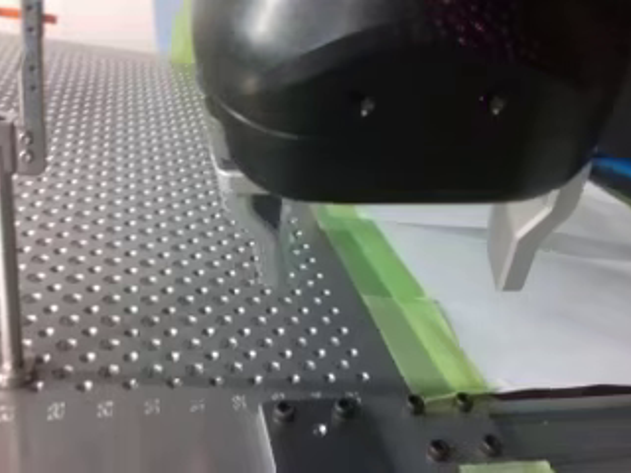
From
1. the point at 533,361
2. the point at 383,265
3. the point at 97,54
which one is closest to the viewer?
the point at 533,361

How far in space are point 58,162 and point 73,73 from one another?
24.7 cm

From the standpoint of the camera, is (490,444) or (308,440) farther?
(490,444)

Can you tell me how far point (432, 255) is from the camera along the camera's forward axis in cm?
47.3

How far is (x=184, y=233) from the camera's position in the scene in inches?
16.72

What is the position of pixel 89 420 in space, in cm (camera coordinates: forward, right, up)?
(26.5, -9.8, -8.1)

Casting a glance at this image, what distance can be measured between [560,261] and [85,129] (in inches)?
17.52

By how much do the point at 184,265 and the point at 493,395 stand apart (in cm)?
20.8

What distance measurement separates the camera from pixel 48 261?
364 mm

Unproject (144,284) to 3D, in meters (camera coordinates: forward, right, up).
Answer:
(0.363, -0.102, -0.029)

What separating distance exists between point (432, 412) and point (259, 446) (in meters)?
0.096

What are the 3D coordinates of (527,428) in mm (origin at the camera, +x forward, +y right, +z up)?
(317, 115, -104)

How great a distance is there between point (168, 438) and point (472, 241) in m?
0.336

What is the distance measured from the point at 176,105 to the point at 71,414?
457mm

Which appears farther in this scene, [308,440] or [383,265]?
[383,265]

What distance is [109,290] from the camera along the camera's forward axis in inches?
13.78

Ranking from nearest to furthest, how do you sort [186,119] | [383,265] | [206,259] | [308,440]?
1. [308,440]
2. [206,259]
3. [383,265]
4. [186,119]

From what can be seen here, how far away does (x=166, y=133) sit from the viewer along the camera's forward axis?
1.925 feet

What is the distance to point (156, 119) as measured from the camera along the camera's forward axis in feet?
2.017

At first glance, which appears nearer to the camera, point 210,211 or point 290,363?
point 290,363

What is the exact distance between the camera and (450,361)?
35.3cm

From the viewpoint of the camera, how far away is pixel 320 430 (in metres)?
0.279

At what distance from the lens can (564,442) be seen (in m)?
0.314
